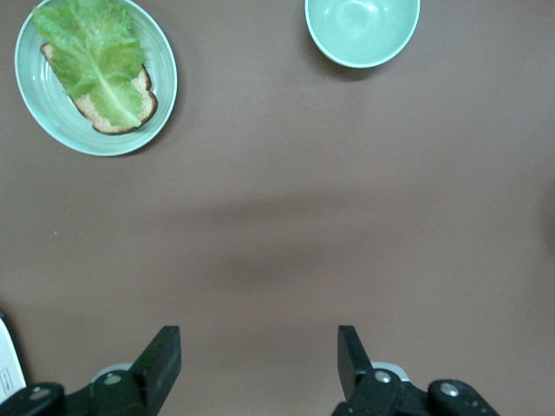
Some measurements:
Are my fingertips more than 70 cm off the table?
No

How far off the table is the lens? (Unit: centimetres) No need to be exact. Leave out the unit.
48

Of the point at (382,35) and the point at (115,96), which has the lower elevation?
point at (382,35)

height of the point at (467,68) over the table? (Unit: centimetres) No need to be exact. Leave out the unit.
0

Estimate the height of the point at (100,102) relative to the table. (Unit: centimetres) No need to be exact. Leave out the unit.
4

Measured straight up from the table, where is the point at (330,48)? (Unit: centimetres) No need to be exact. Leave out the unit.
2

